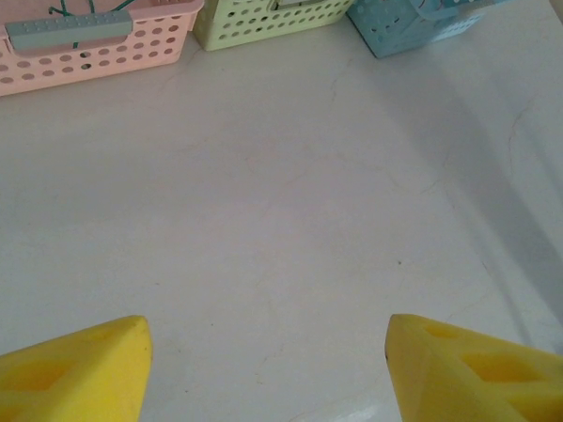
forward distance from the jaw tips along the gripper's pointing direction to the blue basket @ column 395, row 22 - 15.1 in
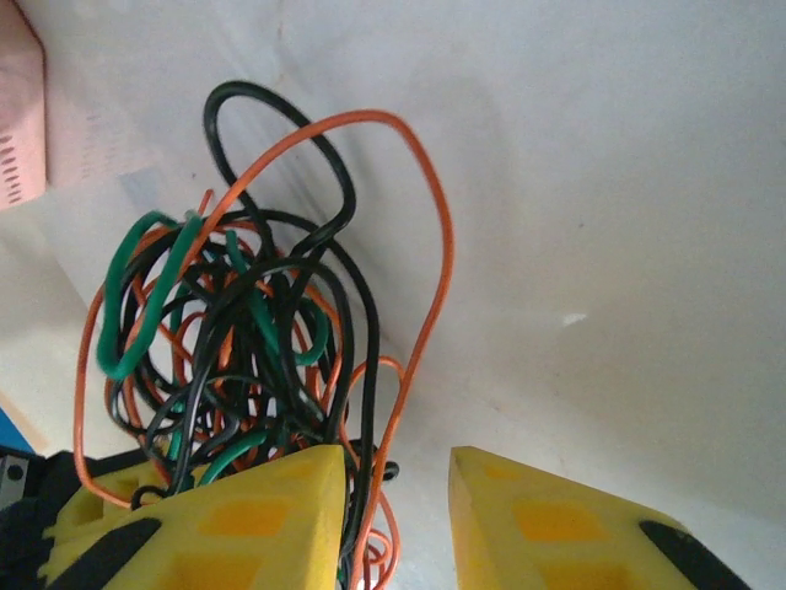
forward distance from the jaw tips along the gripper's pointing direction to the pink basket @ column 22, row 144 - 8.0 in
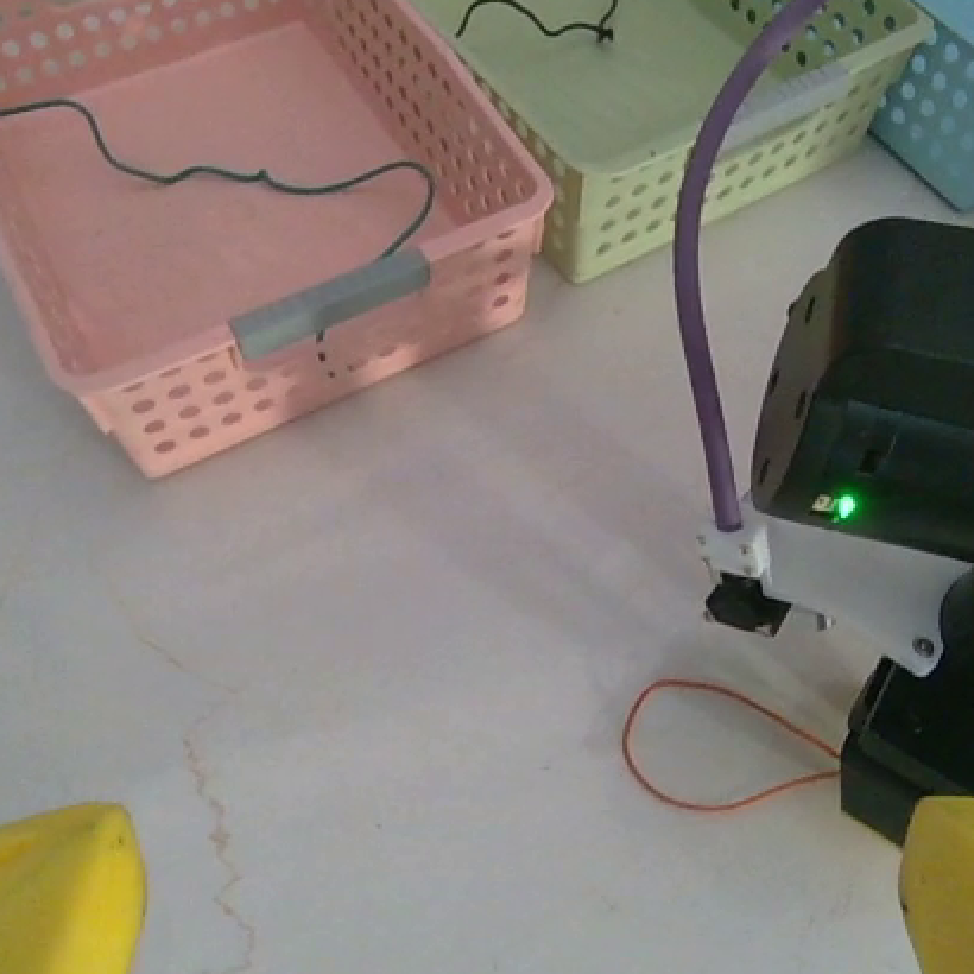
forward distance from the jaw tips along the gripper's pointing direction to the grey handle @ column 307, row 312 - 10.8 in
